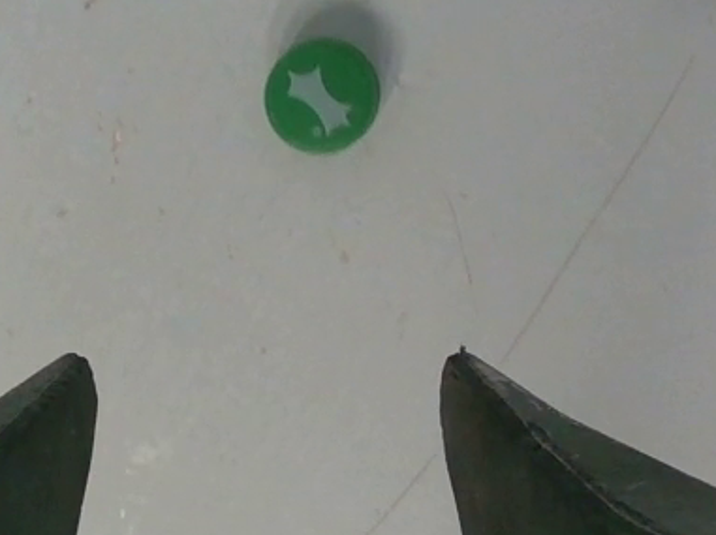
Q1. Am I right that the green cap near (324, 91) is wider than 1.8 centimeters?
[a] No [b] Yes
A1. b

